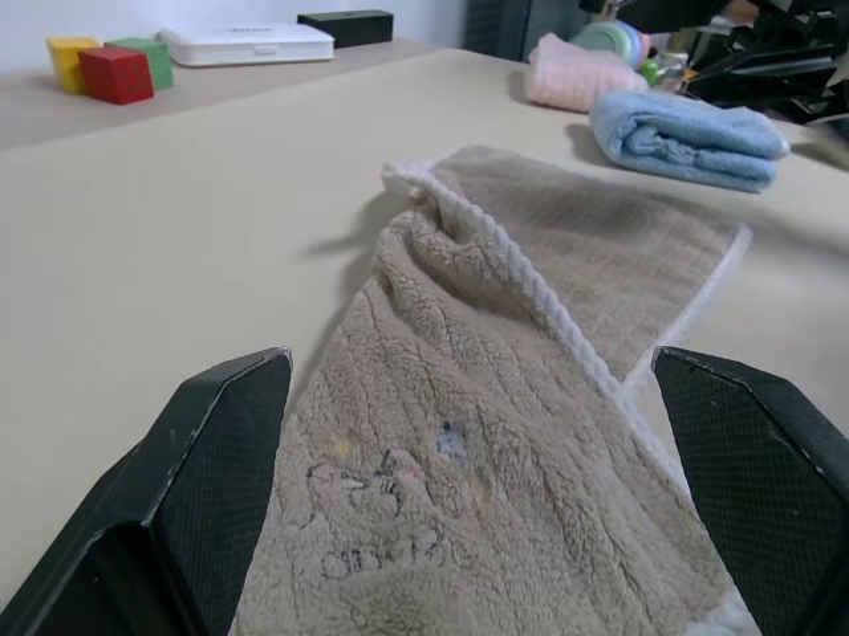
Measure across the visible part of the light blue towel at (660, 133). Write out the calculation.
True span ≈ 16.5 cm
Opposite edges: (590, 121), (781, 156)
Span in the image = √((781 - 590)² + (156 - 121)²) = 194 px
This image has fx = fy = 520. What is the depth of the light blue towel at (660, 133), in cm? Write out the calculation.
Distance = focal length · true span / span in the image = 520 · 16.5 / 194 = 44.2 cm
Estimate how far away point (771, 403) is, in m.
0.070
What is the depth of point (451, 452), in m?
0.180
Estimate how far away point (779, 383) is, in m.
0.073
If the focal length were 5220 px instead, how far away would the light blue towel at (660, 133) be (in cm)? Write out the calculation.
Distance = focal length · true span / span in the image = 5220 · 16.5 / 194 = 444.0 cm
